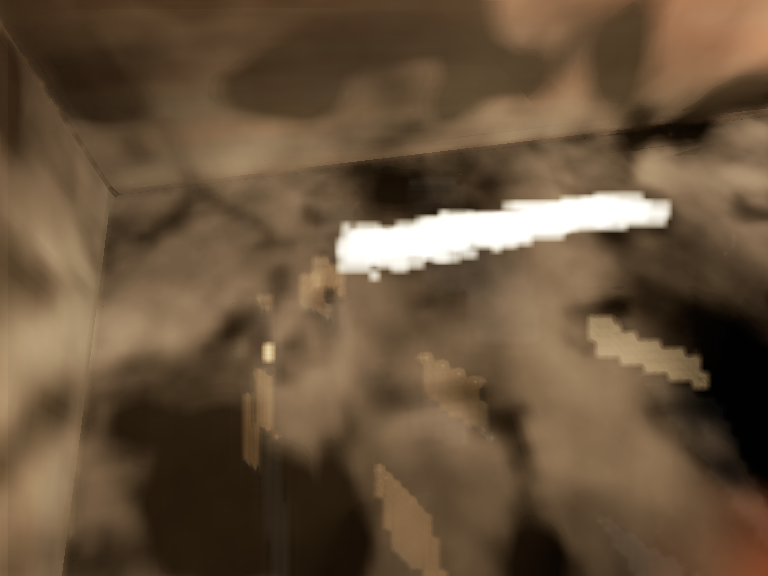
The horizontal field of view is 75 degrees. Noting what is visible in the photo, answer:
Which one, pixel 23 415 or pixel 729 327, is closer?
pixel 23 415

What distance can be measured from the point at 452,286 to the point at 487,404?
0.025 meters

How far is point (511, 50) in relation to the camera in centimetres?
10.3

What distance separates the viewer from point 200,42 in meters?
0.089

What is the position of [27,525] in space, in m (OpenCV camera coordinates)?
(-0.050, 0.033, 0.069)

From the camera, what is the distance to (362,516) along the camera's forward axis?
0.080m

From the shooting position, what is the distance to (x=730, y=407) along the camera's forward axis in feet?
0.296

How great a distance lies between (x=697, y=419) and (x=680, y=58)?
0.080 meters

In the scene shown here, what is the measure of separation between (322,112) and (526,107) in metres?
0.048

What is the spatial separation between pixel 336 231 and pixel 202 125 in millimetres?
35

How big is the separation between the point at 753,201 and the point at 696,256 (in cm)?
2.5

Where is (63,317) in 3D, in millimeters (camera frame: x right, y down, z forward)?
(-56, 5, 86)

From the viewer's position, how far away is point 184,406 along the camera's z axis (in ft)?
0.291

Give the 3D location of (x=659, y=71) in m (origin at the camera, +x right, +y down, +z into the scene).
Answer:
(0.063, -0.050, 0.114)

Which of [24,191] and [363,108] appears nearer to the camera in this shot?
[24,191]

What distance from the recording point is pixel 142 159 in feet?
0.357

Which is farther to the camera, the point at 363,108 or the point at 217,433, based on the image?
the point at 363,108

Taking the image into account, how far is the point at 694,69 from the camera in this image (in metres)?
0.116

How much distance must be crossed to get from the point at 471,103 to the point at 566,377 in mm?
63

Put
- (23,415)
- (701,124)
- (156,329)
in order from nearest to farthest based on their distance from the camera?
(23,415) → (156,329) → (701,124)

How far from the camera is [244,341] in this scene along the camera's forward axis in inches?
3.76

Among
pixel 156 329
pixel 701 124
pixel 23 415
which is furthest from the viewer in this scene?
pixel 701 124

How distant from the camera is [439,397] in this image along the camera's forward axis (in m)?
0.090
